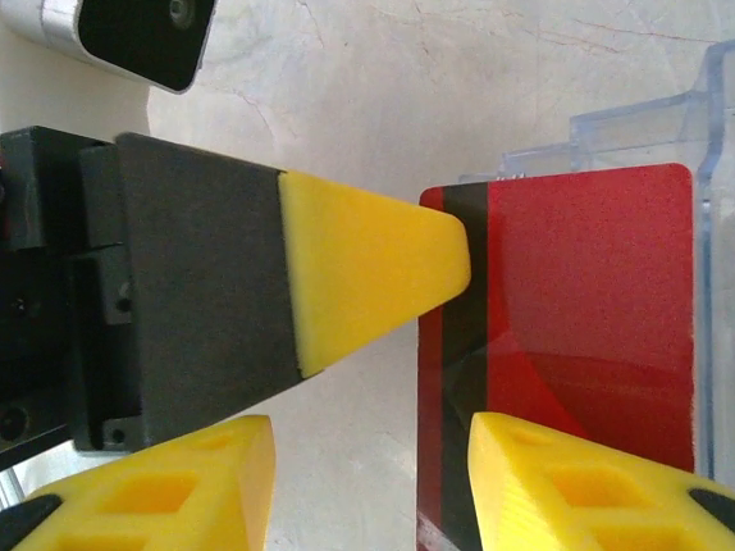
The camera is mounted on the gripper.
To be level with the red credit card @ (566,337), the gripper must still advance 0.007 metres.
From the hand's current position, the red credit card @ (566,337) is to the right.
